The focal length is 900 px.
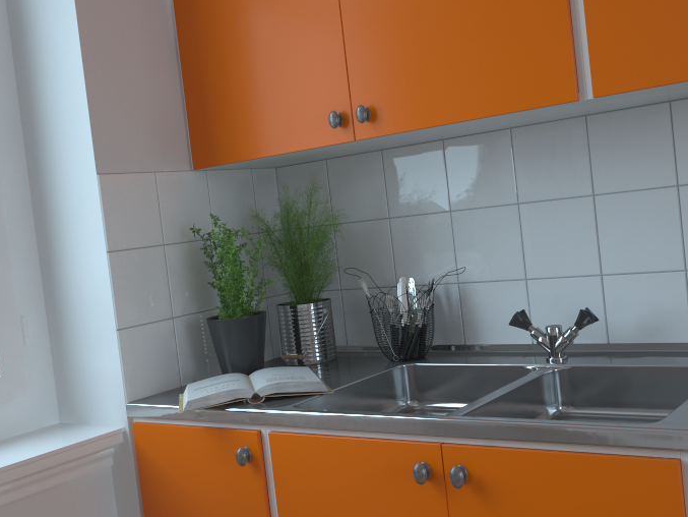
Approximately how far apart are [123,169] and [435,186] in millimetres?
796

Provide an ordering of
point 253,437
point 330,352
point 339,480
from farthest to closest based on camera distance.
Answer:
point 330,352 → point 253,437 → point 339,480

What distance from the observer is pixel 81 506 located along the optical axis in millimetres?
2107

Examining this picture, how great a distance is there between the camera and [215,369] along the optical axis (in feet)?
7.83

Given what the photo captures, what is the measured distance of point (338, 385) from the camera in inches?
81.2

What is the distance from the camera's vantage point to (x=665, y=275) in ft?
6.72

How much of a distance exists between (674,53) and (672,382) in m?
0.67

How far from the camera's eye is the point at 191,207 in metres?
2.35

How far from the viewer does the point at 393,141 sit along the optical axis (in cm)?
222

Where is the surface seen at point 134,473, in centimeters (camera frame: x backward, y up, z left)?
(-214, -52, 50)

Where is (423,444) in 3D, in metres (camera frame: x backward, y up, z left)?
(-1.66, -0.34, -0.15)

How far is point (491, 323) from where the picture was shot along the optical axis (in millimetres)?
2304

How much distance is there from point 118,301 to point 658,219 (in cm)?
125

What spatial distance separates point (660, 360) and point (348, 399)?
0.68 meters

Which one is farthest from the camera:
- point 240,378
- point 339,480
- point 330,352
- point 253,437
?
point 330,352

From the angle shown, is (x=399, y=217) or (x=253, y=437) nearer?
(x=253, y=437)

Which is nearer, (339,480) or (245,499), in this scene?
(339,480)

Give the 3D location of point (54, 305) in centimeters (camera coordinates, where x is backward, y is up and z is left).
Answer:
(-225, -12, 74)

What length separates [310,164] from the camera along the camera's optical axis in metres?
2.58

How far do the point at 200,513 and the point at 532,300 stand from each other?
37.0 inches

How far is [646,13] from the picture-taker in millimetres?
1666

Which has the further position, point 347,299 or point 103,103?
point 347,299

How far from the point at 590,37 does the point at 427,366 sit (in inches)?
34.8
